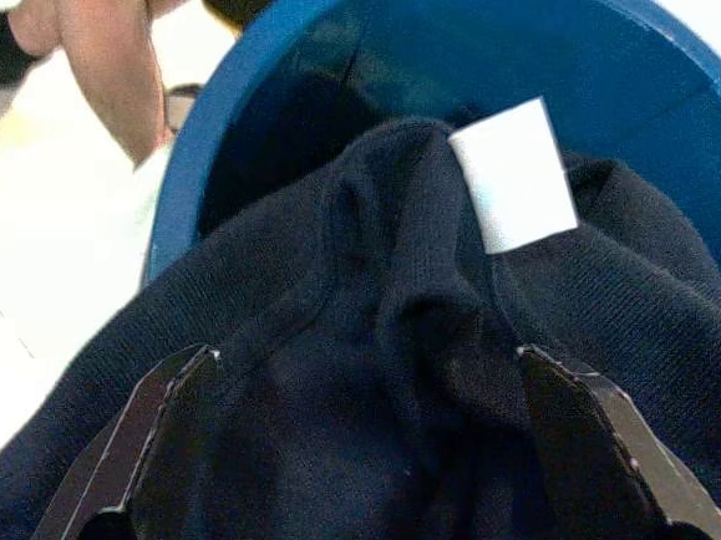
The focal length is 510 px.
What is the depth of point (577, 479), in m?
0.08
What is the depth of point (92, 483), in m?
0.07
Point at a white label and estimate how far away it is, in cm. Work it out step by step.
Position in the image: (506, 152)
Endpoints: (494, 115), (535, 240)
Apparent size = √((535 − 494)² + (240 − 115)²) = 132 px
Real size ≈ 3.5 cm
Distance from the camera = focal length × real size / apparent size = 510 × 3.5 / 132 = 13.5 cm
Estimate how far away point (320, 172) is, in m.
0.15
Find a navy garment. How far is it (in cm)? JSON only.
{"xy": [367, 467], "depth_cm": 12.9}
